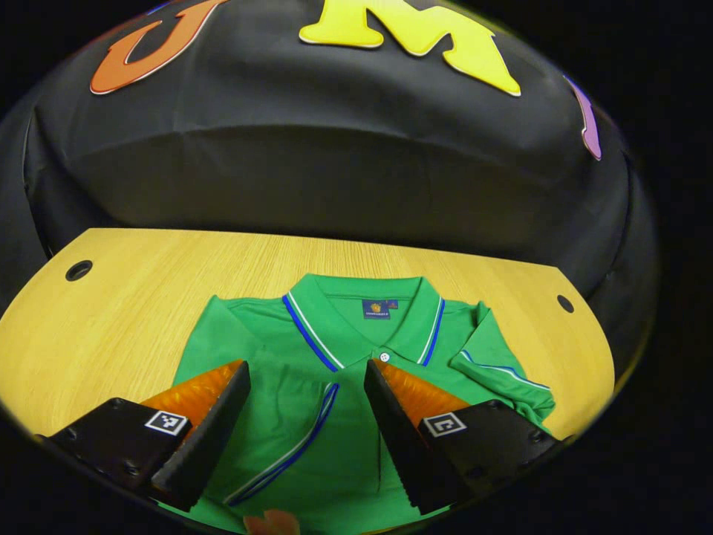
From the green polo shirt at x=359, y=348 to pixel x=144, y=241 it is 33.6 centimetres.
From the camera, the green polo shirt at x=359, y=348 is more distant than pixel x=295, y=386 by 3.9 centimetres.
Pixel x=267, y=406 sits 12.3 centimetres from the camera.
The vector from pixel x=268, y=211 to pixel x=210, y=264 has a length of 12.0 centimetres.
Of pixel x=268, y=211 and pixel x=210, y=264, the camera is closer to pixel x=210, y=264.
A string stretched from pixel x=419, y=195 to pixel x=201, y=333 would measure 30.8 centimetres.
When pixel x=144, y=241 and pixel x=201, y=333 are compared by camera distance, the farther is pixel x=144, y=241.
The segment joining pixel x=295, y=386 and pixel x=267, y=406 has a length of 2.7 centimetres.
